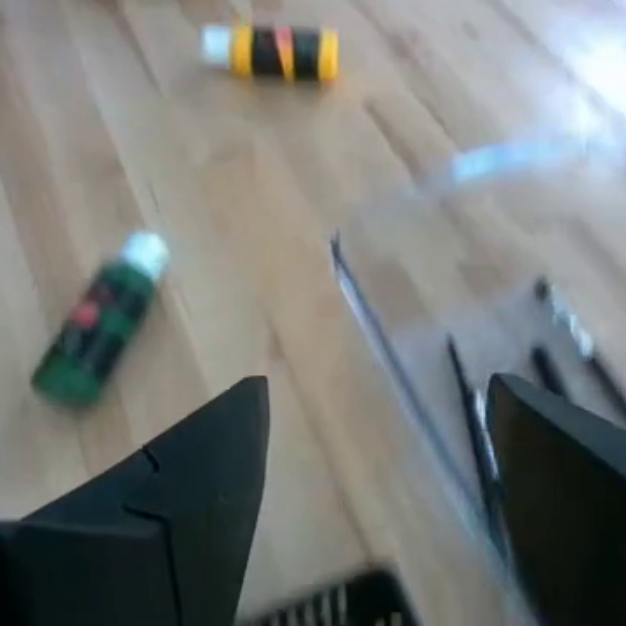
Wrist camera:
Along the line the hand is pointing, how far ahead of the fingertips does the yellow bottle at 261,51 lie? Around 14.0 in to go.
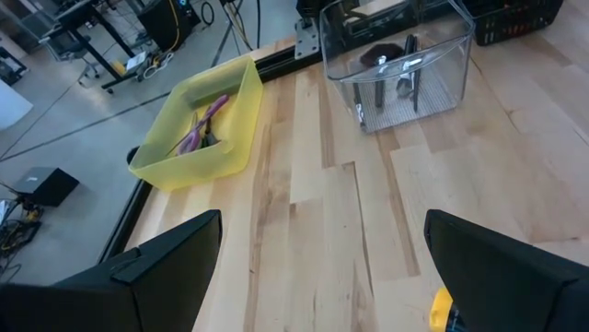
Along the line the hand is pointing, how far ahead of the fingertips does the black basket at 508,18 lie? Around 12.9 in to go.
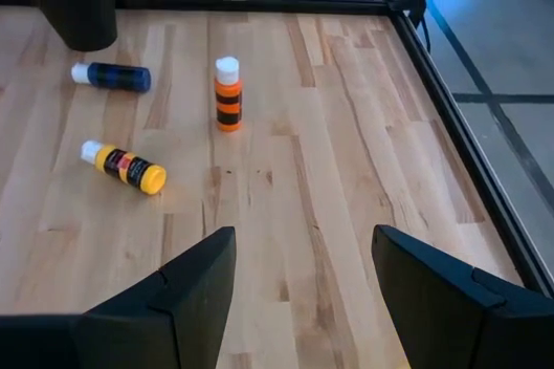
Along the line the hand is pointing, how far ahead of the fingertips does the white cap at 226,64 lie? Around 12.7 in to go.
